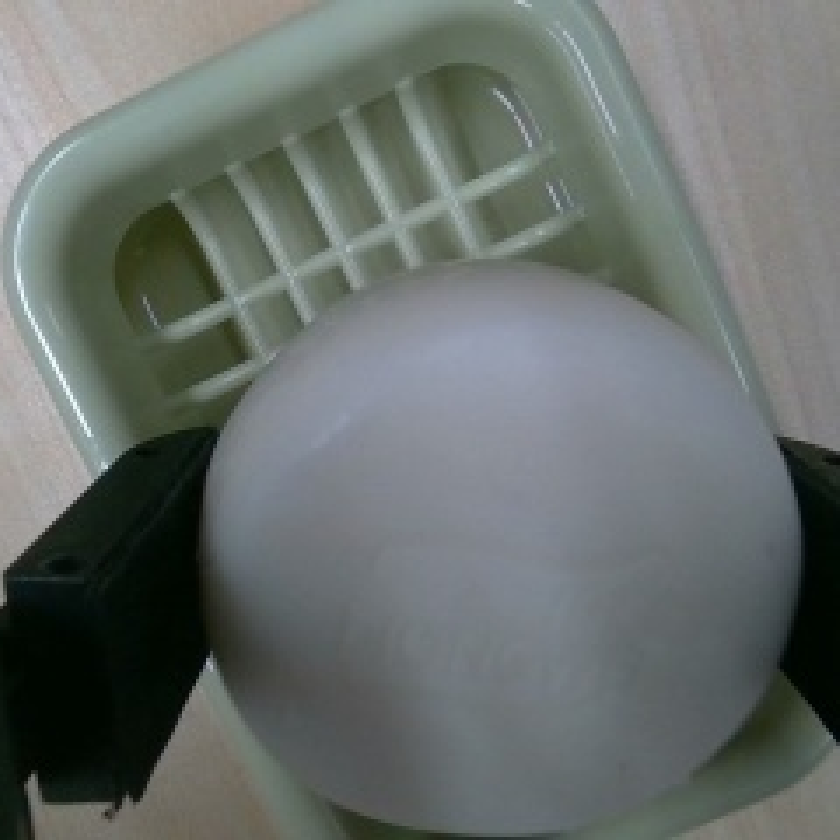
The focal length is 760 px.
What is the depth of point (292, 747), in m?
0.08
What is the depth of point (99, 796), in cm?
6.9
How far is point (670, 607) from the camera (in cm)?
7.0
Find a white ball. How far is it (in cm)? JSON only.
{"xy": [502, 561], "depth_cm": 6.8}
